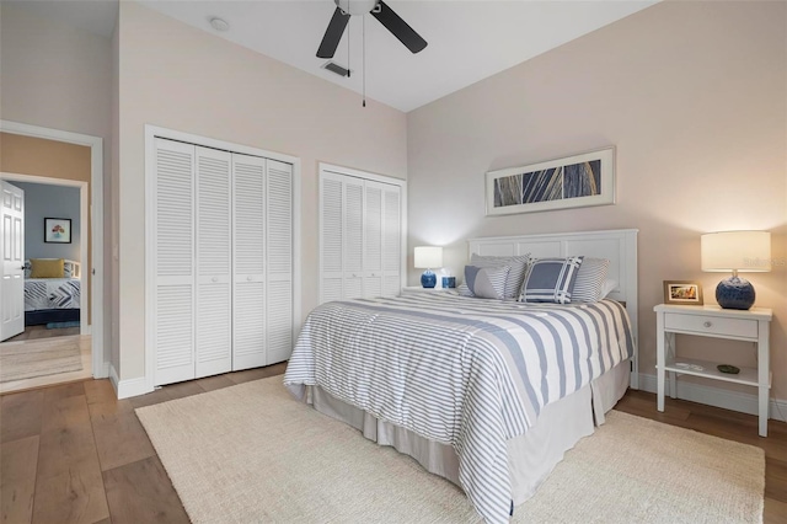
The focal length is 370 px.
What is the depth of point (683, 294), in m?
2.596
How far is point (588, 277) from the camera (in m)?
2.680
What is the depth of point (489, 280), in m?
3.027
